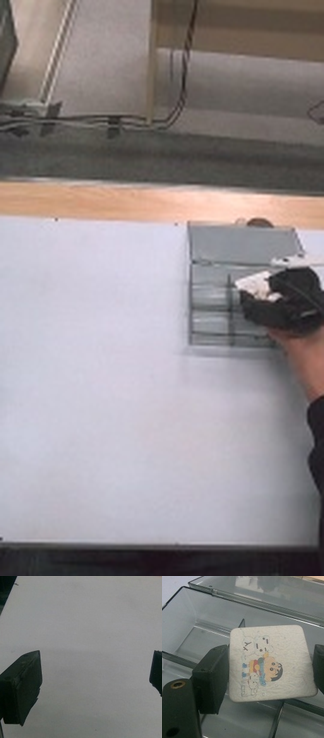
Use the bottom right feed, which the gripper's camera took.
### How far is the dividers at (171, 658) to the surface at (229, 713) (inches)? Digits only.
2.8

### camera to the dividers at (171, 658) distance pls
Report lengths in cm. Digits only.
13.8

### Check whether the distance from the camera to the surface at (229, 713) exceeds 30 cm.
No

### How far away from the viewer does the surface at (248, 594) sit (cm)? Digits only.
19.8

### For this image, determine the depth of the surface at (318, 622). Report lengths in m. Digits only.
0.117

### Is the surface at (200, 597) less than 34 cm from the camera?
Yes

